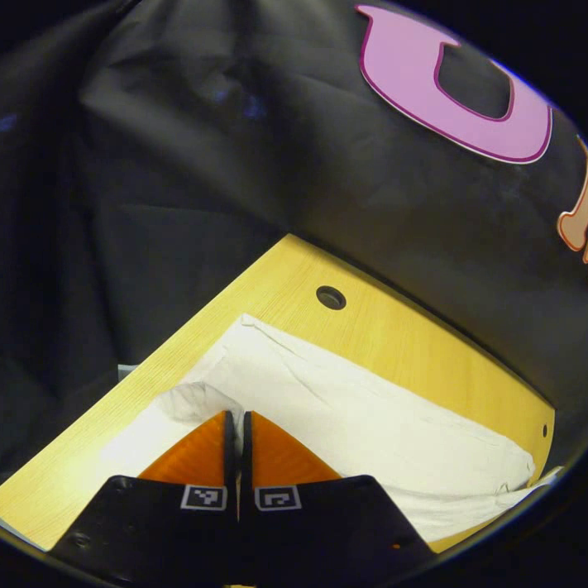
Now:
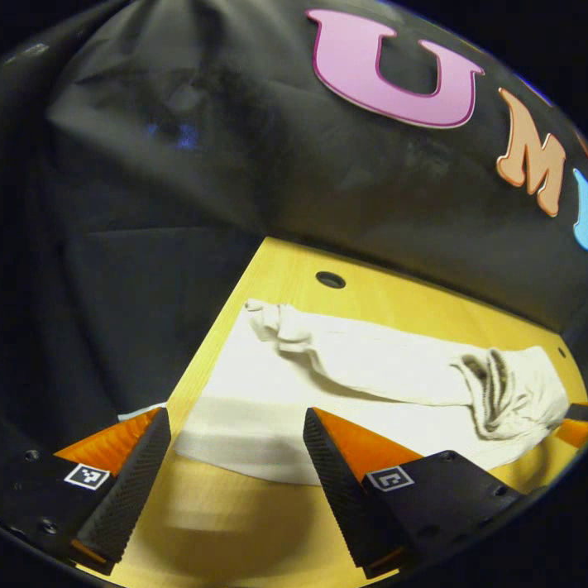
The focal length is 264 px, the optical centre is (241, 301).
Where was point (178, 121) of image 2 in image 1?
[207, 109]
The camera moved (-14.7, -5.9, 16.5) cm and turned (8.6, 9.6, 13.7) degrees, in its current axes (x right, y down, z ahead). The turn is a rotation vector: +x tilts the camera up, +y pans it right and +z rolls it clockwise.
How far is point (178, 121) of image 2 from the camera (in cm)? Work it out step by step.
Match in image 1: (207, 109)
Lens distortion: too large to triangulate
Estimated depth ~ 33.2 cm
